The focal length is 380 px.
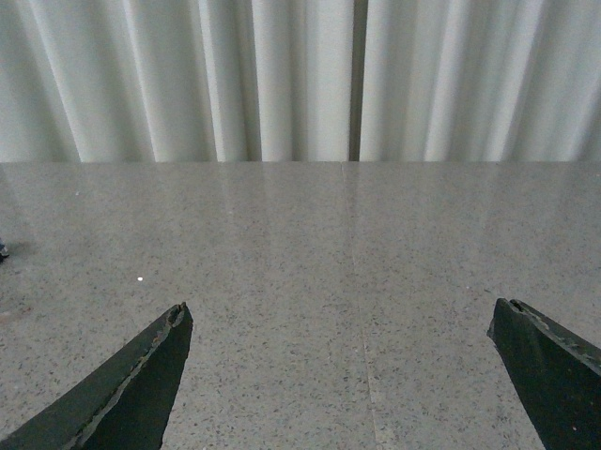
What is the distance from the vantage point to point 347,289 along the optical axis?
1.184 feet

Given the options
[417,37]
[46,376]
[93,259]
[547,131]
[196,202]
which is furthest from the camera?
[547,131]

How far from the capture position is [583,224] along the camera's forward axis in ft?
1.53

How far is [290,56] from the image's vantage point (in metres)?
0.62

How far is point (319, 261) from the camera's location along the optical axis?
40.2 centimetres

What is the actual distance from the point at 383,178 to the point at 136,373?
22.11 inches

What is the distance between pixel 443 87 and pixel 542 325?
620 millimetres

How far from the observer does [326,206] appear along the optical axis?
1.682ft

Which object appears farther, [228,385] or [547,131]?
[547,131]

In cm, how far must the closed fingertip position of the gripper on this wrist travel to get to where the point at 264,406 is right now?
18.6

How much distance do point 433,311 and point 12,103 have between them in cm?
75.9

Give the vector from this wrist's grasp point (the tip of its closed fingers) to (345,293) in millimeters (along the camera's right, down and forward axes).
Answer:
(34, 39, 255)

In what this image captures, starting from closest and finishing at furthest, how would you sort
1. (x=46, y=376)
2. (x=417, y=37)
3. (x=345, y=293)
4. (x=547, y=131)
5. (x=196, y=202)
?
1. (x=46, y=376)
2. (x=345, y=293)
3. (x=196, y=202)
4. (x=417, y=37)
5. (x=547, y=131)

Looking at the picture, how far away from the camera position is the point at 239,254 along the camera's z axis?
0.41 m

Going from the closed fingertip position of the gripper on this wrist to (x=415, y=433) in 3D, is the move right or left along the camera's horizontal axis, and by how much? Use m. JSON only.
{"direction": "right", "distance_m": 0.066}

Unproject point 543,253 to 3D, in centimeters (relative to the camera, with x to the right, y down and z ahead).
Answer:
(26.9, 2.7, 41.2)

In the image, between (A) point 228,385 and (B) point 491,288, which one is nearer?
(A) point 228,385

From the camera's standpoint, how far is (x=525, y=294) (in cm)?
35.2

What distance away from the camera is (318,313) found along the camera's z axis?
1.092 ft

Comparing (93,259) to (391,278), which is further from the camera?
(93,259)

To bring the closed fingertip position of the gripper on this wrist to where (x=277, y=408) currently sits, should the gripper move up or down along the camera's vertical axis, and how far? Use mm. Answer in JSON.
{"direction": "down", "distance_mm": 100}

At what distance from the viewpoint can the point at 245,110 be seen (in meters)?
0.67

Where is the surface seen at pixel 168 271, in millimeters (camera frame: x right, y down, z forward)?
(-138, 44, 388)

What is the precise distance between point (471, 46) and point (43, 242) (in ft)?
2.22

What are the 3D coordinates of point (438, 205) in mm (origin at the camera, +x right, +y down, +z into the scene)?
(189, -33, 513)

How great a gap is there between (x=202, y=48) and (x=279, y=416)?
590 millimetres

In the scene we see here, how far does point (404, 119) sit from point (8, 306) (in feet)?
2.05
